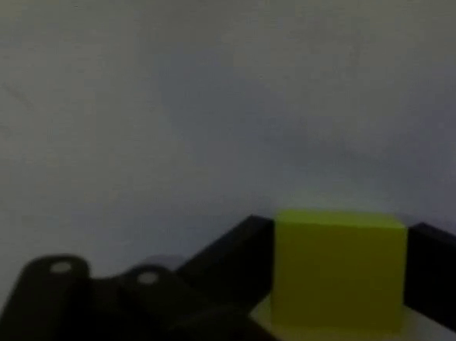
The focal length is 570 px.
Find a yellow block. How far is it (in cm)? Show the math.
Location: (340, 275)
Endpoints: (273, 272), (405, 278)
Span in the image = √((405 - 273)² + (278 - 272)²) = 132 px
Real span ≈ 3.3 cm
Distance = focal length × real span / span in the image = 570 × 3.3 / 132 = 14.2 cm
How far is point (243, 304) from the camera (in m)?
0.149
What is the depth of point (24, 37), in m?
0.157
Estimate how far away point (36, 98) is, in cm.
15.8
